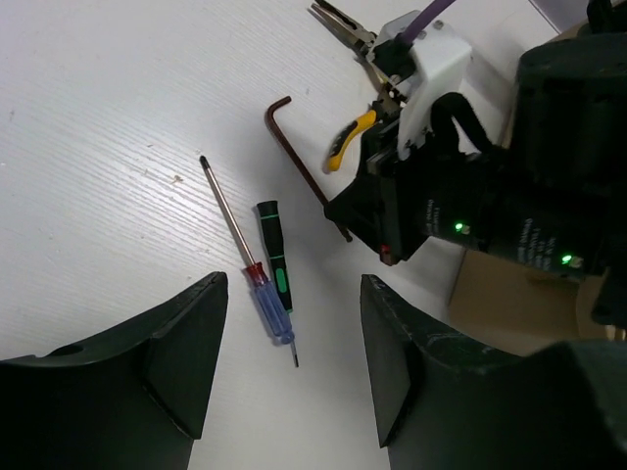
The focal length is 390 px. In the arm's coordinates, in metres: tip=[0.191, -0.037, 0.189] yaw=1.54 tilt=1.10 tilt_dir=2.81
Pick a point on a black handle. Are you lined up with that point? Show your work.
Black handle: at (268, 210)
Spot straight below the gripper: (186, 285)
Offset right in the picture ≈ 0.061 m
Offset up in the picture ≈ 0.064 m
Picture right, in the arm's axes = (cos(yaw), sin(yaw)) = (cos(1.54), sin(1.54)) = (0.031, 1.000)
Picture up, in the arm's axes = (-sin(yaw), cos(yaw)) = (-1.000, 0.031)
Move = offset right × picture right + offset up × picture up = 0.061 × (0.031, 1.000) + 0.064 × (-1.000, 0.031) = (-0.062, 0.063) m
Goal = tip + move = (0.191, -0.037) + (-0.062, 0.063) = (0.129, 0.026) m
Length of the move = √((-0.062)² + 0.063²) = 0.088 m
Lined up (within 0.02 m)? 0.088 ≥ 0.02, so no
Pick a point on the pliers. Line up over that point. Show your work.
Pliers: at (347, 29)
Spot straight below the gripper: (186, 285)
Offset right in the picture ≈ 0.141 m
Offset up in the picture ≈ 0.256 m
Picture right, in the arm's axes = (cos(yaw), sin(yaw)) = (cos(1.54), sin(1.54)) = (0.031, 1.000)
Picture up, in the arm's axes = (-sin(yaw), cos(yaw)) = (-1.000, 0.031)
Move = offset right × picture right + offset up × picture up = 0.141 × (0.031, 1.000) + 0.256 × (-1.000, 0.031) = (-0.252, 0.149) m
Goal = tip + move = (0.191, -0.037) + (-0.252, 0.149) = (-0.061, 0.112) m
Length of the move = √((-0.252)² + 0.149²) = 0.293 m
Lined up to begin with (within 0.02 m)? 0.293 ≥ 0.02, so no
